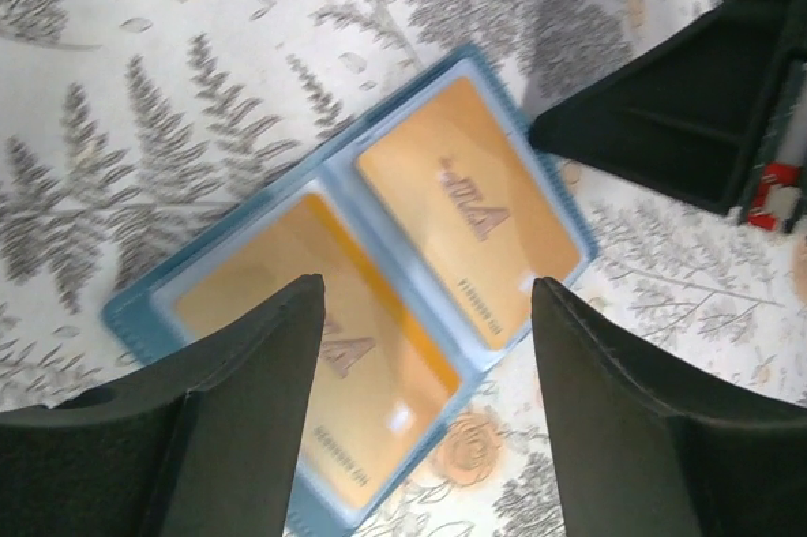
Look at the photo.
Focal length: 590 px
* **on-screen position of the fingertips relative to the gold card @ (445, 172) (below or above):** below
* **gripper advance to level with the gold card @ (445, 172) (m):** 0.06
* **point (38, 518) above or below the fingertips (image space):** below
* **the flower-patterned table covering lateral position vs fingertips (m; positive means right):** -0.09
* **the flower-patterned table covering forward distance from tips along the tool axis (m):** 0.06
